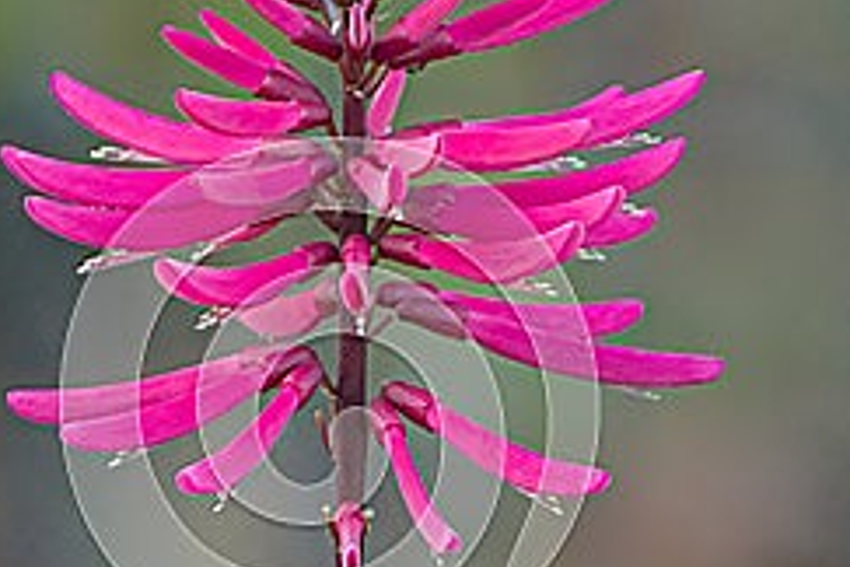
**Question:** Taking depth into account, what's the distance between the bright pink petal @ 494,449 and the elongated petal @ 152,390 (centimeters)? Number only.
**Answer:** 6.5

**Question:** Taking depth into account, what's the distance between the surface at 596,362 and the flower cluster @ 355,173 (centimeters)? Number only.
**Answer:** 5.7

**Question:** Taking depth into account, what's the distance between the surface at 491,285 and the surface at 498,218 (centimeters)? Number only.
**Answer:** 1.5

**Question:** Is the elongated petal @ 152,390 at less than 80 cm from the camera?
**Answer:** Yep

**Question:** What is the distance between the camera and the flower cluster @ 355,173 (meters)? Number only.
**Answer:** 0.559

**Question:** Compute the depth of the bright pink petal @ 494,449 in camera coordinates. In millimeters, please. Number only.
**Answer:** 560

